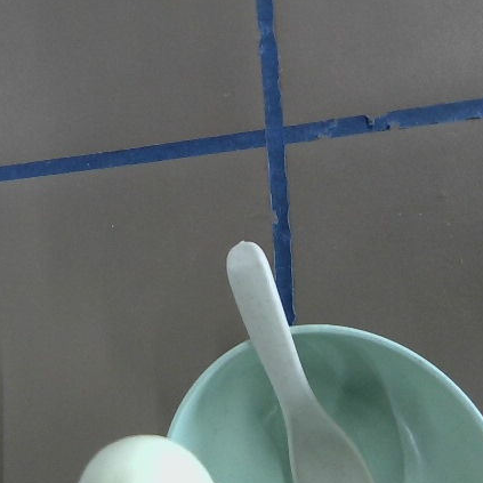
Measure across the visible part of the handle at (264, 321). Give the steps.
Physical size ≈ 8.4 cm
Edge pixels: (239, 244), (292, 403)
Apparent size = √((292 − 239)² + (403 − 244)²) = 168 px
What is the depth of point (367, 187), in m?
0.27
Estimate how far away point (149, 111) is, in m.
0.31
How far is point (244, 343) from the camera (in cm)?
22.6
